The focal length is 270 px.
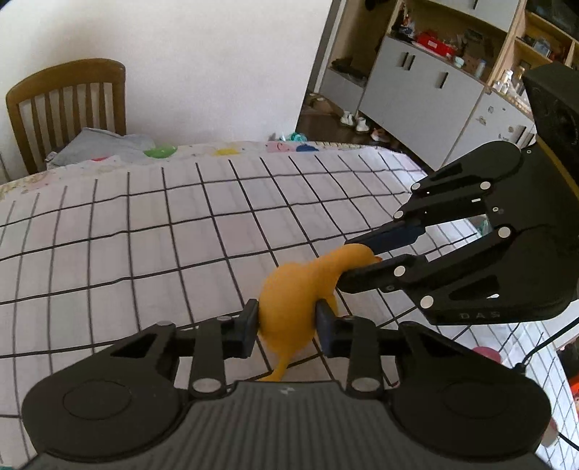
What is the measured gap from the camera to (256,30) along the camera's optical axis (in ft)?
2.40

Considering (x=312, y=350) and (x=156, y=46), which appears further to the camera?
(x=156, y=46)

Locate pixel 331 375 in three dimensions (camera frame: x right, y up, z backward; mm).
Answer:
(30, -91, -166)

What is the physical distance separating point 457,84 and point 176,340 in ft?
6.85

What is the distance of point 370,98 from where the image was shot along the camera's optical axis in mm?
2084

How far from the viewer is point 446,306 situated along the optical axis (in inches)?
4.14

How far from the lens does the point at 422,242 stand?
28.0cm

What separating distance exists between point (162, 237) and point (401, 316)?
0.690ft

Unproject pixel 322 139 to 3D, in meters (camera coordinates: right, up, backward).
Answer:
(0.280, 0.806, -2.033)

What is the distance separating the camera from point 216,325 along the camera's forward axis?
97 mm

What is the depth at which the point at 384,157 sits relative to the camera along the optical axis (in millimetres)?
387

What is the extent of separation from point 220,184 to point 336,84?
2.66m

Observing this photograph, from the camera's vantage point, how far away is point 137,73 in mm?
658

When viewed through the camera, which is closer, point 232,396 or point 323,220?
point 232,396

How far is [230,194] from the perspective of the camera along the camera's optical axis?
0.26m

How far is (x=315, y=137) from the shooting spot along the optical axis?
6.638ft

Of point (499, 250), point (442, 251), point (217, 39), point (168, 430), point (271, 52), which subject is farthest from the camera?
point (271, 52)

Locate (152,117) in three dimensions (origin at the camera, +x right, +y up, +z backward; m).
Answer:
(-0.483, 0.443, -0.811)

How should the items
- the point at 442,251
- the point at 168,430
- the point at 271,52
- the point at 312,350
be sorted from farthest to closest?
the point at 271,52 → the point at 442,251 → the point at 312,350 → the point at 168,430

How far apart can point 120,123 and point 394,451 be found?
2.811 feet

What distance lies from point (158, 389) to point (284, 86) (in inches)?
44.91

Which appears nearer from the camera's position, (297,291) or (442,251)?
(297,291)

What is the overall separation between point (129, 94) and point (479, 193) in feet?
3.21
